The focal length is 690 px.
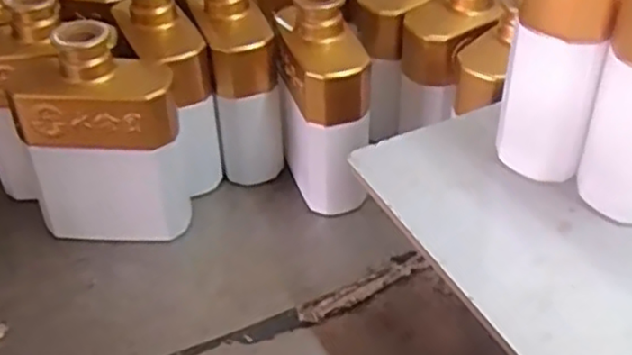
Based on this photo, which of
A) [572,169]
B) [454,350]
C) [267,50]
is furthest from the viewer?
[267,50]

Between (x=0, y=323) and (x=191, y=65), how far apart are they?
230mm

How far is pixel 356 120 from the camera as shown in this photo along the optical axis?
50.9 cm

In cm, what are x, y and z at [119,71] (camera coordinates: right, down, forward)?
(-13.7, -7.3, 48.6)

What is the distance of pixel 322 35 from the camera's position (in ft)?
1.653

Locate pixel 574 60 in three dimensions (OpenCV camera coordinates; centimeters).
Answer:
(13.2, -5.9, 35.2)

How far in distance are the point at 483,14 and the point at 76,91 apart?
30.4 cm

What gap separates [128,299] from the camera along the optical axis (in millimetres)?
505

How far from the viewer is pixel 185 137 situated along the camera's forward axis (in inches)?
21.56

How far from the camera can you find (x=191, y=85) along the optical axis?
0.528 m

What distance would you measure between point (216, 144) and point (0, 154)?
0.593ft

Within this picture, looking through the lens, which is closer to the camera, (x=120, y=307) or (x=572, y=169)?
(x=572, y=169)

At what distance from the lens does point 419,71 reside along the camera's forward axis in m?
0.556

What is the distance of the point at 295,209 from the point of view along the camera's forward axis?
57.3cm

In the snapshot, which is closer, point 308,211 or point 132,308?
point 132,308

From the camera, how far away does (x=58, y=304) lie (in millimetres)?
500

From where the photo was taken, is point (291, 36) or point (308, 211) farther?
point (308, 211)

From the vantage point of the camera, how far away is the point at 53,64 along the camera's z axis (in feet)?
1.587

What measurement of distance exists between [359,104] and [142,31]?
0.178 meters

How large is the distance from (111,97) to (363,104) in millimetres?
176

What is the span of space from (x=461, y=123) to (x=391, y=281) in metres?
0.135

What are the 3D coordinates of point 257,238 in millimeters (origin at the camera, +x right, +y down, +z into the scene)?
(-46, 49, 552)

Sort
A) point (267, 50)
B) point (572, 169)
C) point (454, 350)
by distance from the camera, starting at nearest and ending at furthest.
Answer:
point (572, 169) → point (454, 350) → point (267, 50)
